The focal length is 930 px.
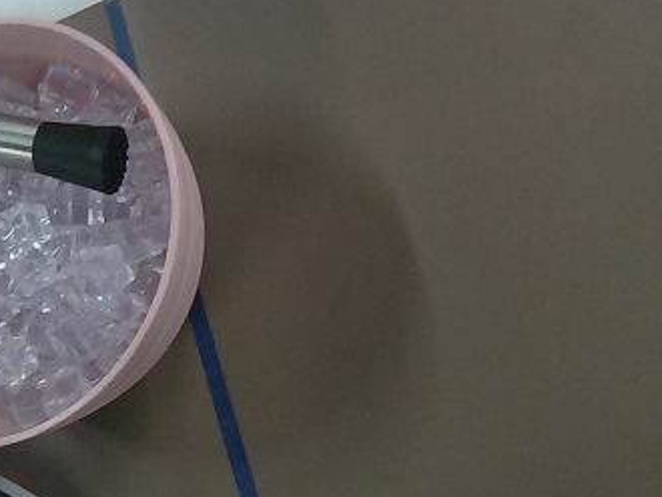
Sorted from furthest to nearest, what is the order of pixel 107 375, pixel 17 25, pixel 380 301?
pixel 17 25, pixel 380 301, pixel 107 375

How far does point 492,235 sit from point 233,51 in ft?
0.582

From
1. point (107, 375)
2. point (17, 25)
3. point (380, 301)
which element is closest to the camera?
point (107, 375)

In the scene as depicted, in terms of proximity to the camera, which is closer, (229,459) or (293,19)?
(229,459)

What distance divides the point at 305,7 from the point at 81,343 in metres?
0.213

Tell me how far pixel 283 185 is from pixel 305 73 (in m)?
0.062

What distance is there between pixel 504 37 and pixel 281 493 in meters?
0.254

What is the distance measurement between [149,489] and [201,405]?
0.169 ft

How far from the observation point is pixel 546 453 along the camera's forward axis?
0.425 m

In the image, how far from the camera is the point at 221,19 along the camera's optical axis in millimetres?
521

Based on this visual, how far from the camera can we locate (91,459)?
0.493m

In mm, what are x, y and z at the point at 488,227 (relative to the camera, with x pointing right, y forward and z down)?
(76, 452, -10)

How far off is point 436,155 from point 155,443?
0.207 metres

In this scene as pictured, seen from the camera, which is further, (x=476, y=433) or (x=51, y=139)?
(x=51, y=139)

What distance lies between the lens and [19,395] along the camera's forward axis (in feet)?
1.560

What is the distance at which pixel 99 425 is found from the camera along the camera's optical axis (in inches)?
19.51

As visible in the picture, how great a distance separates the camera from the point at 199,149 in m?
0.509

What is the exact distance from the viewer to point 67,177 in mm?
472

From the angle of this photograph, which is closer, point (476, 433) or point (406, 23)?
point (476, 433)

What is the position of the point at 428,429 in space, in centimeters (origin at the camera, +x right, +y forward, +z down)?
(4.7, 44.3, 8.7)

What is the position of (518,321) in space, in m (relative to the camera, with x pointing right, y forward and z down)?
(0.089, 0.439, 0.035)

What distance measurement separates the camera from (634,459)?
16.26 inches

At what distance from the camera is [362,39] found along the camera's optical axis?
0.492 metres
